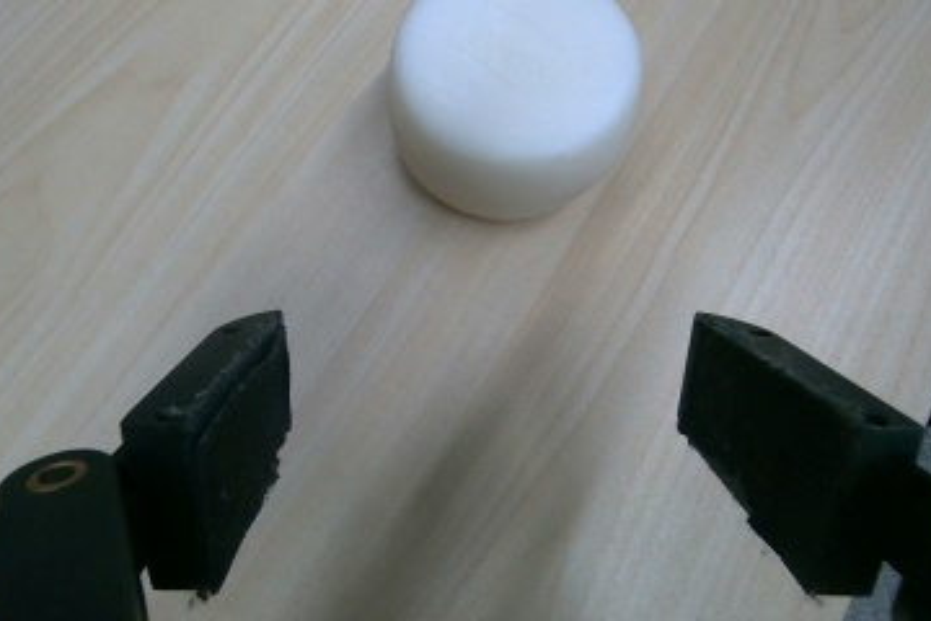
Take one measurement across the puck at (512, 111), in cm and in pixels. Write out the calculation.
Physical size ≈ 6.1 cm
Endpoints: (389, 111), (634, 111)
Apparent size = 634 - 389 = 245 px
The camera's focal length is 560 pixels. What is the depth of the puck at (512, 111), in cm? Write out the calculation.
Depth = focal length * physical size / apparent size = 560 * 6.1 / 245 = 13.9 cm
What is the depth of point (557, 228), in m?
0.161
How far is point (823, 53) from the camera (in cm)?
17.4
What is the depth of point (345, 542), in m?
0.142
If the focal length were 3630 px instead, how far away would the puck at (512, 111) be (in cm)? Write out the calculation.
Depth = focal length * physical size / apparent size = 3630 * 6.1 / 245 = 90.4 cm
